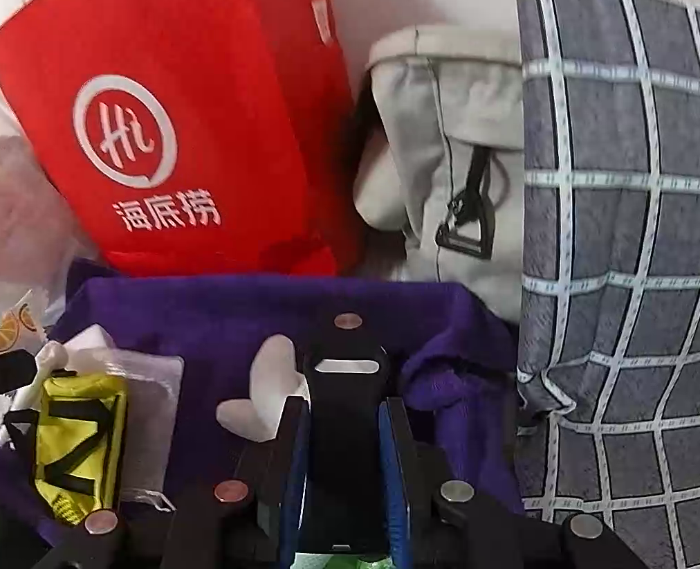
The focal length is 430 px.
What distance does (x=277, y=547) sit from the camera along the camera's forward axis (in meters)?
0.065

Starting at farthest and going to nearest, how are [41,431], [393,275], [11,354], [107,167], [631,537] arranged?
1. [393,275]
2. [107,167]
3. [41,431]
4. [11,354]
5. [631,537]

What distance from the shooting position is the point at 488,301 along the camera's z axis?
0.783ft

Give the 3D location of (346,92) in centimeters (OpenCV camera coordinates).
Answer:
(-0.2, -13.9, 28.6)

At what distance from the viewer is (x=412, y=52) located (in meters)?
0.189

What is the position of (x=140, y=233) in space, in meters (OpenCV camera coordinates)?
(-0.162, -0.041, 0.300)

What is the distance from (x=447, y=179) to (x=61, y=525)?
308 millimetres

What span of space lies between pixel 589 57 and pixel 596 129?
29 mm

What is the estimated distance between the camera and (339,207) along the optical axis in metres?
0.284

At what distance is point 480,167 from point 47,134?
29.8 centimetres

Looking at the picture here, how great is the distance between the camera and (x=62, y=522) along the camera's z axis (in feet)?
0.609

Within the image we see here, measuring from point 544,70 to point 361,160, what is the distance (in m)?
0.157

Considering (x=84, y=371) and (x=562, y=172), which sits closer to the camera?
(x=562, y=172)

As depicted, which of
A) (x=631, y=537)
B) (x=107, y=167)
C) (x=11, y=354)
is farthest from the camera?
(x=107, y=167)

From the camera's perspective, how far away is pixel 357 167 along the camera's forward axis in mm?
302

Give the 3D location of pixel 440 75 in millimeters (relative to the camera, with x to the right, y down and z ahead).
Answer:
(46, -105, 193)

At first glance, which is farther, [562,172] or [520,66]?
[520,66]

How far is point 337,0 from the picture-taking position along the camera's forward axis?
0.258m

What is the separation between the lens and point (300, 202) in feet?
0.826

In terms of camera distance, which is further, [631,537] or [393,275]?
[393,275]

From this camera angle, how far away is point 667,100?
123 millimetres

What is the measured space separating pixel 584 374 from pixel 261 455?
0.511 feet

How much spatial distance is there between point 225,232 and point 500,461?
217 millimetres
